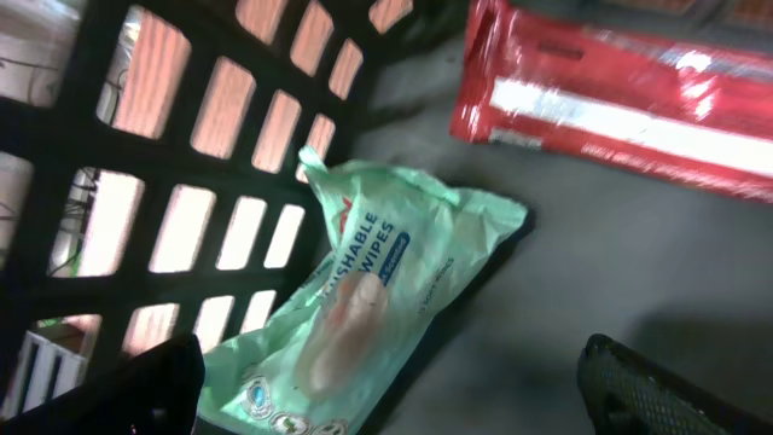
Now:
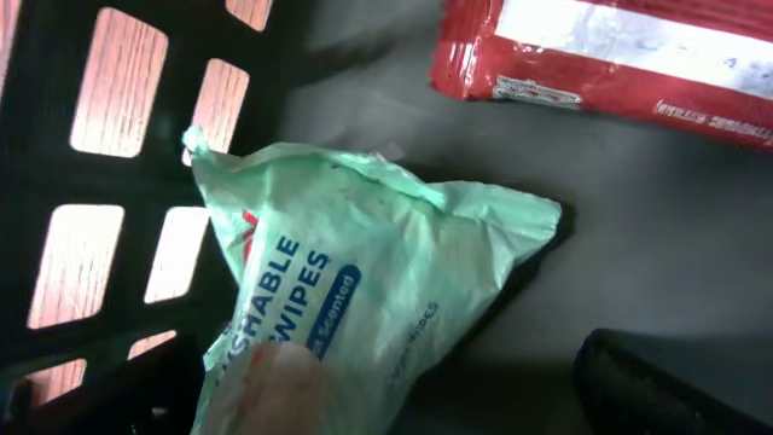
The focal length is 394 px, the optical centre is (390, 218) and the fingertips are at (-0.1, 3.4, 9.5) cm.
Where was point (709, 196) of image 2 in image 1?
[621, 203]
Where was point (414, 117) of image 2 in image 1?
[438, 152]
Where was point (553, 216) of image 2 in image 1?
[521, 214]
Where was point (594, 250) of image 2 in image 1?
[548, 238]
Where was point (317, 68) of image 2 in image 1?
[375, 120]
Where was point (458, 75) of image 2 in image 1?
[467, 127]
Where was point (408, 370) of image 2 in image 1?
[433, 300]
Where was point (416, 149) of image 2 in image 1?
[438, 171]
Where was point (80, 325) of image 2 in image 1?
[235, 273]
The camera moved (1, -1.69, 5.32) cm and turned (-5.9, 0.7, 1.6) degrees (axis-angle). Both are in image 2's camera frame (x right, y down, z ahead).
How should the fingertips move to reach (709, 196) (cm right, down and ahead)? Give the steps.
In image 1: (621, 203)
Lens distortion: small
Corrected for the turn = (621, 203) rotated by (5.9, -0.7, -1.6) degrees = (616, 156)
Disparity in x = 616 - 709 = -93 px
Pixels from centre = 616 - 390 = 226 px
Depth = (focal length * move right - pixels from centre * move ahead) / disparity = (394 * 1 - 226 * 5.32) / (-93) = (394 - 1202.32) / (-93) = -808.32 / (-93) = 8.7 cm
Right of the camera = (x - centre x) * depth / focal length = (709 - 390) * 8.7 / 394 = 7.0 cm
Down from the camera = (y - centre y) * depth / focal length = (196 - 218) * 8.7 / 394 = -0.5 cm
Offset = (right, down, depth) - fingertips = (7.0, -0.5, 8.7) - (-0.1, 3.4, 9.5) = (7.1, -3.9, -0.8) cm
If I closed now, would that point be between the fingertips? no
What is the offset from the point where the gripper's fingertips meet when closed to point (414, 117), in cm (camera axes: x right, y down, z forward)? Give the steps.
In image 1: (438, 152)
Lens distortion: small
Corrected for the turn = (438, 152) rotated by (5.9, -0.7, -1.6) degrees = (432, 108)
Disparity in x = 432 - 414 = 18 px
Pixels from centre = 432 - 390 = 42 px
Depth = (focal length * move right - pixels from centre * move ahead) / disparity = (394 * 1 - 42 * 5.32) / 18 = (394 - 223.44) / 18 = 170.56 / 18 = 9.5 cm
Right of the camera = (x - centre x) * depth / focal length = (414 - 390) * 9.5 / 394 = 0.6 cm
Down from the camera = (y - centre y) * depth / focal length = (117 - 218) * 9.5 / 394 = -2.4 cm
Offset = (right, down, depth) - fingertips = (0.6, -2.4, 9.5) - (-0.1, 3.4, 9.5) = (0.7, -5.8, 0.0) cm
If I closed now, would that point be between the fingertips? no
